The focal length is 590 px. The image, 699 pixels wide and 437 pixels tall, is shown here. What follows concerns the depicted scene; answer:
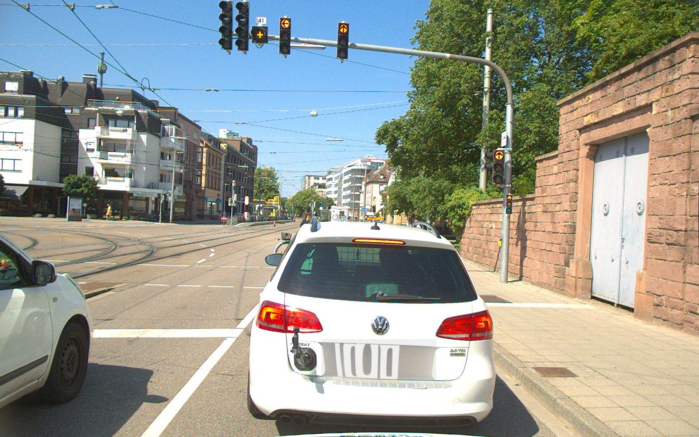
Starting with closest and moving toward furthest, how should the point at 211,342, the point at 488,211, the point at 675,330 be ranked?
the point at 211,342 < the point at 675,330 < the point at 488,211

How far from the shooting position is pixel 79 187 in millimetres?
64374

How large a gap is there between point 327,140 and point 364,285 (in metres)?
54.8

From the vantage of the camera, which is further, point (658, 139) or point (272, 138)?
point (272, 138)

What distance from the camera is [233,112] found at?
42.0 meters

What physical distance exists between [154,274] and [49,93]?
66036 mm

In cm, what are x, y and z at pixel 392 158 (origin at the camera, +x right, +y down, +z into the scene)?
(184, -269, 2913)

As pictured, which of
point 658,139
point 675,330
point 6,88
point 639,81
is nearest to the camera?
point 675,330

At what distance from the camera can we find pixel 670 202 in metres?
8.45

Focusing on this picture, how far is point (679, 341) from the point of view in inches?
281

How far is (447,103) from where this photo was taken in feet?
81.4

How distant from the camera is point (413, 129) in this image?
2535cm

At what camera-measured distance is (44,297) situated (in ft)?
13.9

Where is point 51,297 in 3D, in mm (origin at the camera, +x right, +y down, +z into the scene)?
(-2230, 577, 4315)

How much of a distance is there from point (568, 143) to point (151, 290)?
8868 mm

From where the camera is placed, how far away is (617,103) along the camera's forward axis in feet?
33.4

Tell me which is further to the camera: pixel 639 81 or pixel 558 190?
pixel 558 190

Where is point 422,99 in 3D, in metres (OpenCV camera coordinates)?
(3.10, -5.10, 27.23)

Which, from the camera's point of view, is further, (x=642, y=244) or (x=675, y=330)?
(x=642, y=244)

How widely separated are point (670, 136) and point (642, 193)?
149cm

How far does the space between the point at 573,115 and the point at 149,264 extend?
464 inches

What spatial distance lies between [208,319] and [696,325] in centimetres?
660

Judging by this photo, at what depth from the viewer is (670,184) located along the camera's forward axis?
849 cm
